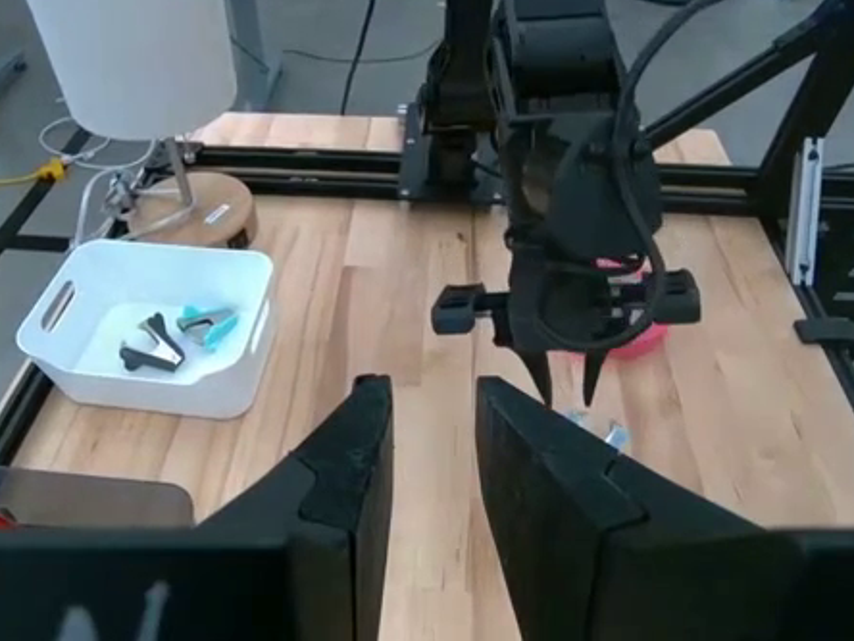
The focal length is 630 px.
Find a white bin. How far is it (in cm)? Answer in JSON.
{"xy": [125, 282], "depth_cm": 61.2}
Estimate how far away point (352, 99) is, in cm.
256.7
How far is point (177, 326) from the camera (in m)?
0.59
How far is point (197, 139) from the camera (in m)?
0.83
